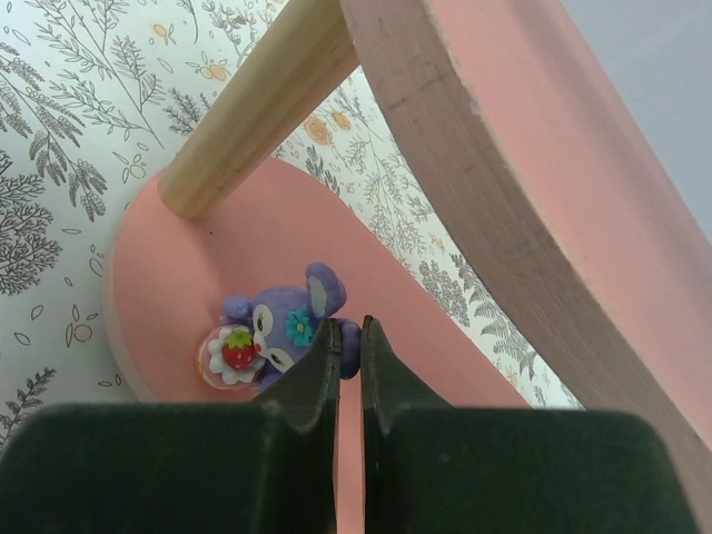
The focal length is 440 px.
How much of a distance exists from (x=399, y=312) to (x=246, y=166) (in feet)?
0.516

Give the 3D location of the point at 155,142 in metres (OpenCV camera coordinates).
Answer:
(-0.117, -0.075, 0.252)

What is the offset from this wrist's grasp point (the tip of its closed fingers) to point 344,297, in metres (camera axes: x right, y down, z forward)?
(-0.002, -0.011, -0.011)

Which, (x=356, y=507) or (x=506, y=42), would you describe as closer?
(x=506, y=42)

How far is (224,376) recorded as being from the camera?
0.567ft

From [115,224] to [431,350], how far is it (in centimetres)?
21.0

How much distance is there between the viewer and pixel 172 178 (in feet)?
0.654

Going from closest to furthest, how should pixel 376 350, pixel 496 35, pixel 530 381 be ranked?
pixel 496 35, pixel 376 350, pixel 530 381

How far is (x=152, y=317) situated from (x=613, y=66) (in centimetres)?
51.7

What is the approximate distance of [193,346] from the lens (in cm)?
19.3

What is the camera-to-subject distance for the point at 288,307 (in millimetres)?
161

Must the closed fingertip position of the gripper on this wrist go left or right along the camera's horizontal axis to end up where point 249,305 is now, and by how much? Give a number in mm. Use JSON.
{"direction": "left", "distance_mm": 43}

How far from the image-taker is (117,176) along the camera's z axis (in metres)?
0.229

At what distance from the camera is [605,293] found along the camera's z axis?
72 millimetres

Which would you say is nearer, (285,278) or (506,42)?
(506,42)

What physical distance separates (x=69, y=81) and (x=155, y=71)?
0.054 meters

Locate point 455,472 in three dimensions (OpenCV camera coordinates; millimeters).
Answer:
(7, 14, 30)

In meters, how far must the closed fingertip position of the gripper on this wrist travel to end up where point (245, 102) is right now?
0.089

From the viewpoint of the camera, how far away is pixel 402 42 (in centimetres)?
7.0

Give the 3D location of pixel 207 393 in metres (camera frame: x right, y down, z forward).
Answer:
(-0.065, 0.053, 0.189)

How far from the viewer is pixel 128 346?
6.91 inches

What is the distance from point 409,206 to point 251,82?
275 millimetres

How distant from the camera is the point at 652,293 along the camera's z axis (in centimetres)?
9.4

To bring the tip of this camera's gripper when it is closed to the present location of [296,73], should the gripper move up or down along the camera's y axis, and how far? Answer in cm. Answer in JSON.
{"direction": "up", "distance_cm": 8.4}

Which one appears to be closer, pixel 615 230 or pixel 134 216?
pixel 615 230

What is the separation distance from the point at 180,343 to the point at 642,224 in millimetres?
175

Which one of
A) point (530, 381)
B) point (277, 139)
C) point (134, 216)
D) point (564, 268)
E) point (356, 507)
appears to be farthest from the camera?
point (530, 381)
